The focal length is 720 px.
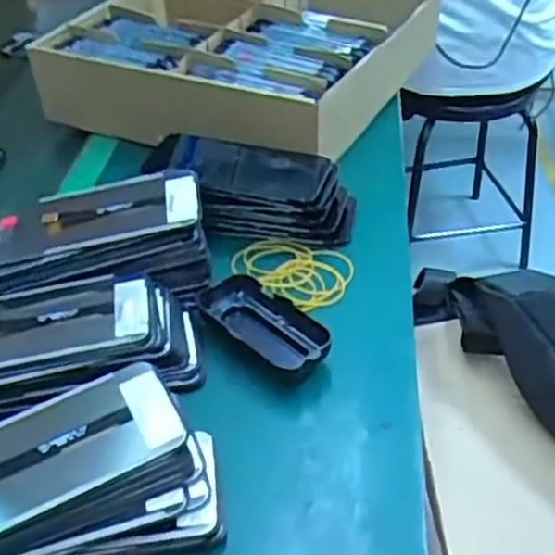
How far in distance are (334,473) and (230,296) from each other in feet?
0.583

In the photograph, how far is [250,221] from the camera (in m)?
0.629

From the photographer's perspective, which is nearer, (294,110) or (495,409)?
(495,409)

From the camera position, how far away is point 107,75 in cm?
73.8

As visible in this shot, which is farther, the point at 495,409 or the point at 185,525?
the point at 495,409

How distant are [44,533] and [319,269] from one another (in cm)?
31.2

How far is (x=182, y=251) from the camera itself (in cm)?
54.1

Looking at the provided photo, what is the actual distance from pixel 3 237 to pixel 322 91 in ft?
1.059

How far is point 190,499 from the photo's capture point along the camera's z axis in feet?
1.310

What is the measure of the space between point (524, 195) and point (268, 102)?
1.325 metres

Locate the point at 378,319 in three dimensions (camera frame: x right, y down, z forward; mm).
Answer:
(83, 34, 587)

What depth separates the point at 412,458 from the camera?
1.496 ft

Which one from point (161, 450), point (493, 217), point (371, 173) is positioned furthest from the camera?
point (493, 217)

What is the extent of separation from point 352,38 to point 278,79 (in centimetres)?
12.2

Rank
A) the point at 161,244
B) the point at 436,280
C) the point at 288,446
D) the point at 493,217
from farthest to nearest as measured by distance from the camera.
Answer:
1. the point at 493,217
2. the point at 436,280
3. the point at 161,244
4. the point at 288,446

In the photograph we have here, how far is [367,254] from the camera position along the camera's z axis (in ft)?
2.195

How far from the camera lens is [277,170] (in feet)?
2.094

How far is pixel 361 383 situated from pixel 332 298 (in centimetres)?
9.2

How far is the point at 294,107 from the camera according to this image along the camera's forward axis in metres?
0.665

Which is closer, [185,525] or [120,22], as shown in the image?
[185,525]

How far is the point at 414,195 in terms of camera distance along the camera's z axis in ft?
6.781

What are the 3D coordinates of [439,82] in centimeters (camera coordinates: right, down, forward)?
(32.6, -39.0, 145.7)

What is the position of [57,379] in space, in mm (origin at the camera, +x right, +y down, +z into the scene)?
(-148, 69, 479)
